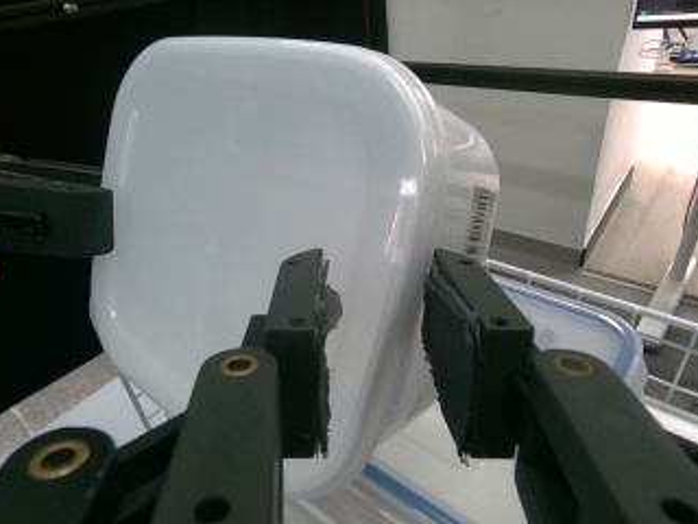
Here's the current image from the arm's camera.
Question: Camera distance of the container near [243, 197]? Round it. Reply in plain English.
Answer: The container near [243, 197] is at a depth of 6 inches.

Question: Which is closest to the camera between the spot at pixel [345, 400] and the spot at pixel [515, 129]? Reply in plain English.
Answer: The nearer to the camera, of the spot at pixel [345, 400] and the spot at pixel [515, 129], is the spot at pixel [345, 400].

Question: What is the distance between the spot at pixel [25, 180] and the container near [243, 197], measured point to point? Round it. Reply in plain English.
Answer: As the crow flies, the spot at pixel [25, 180] to the container near [243, 197] is 3 inches.

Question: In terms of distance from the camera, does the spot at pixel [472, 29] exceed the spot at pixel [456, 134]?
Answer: Yes.

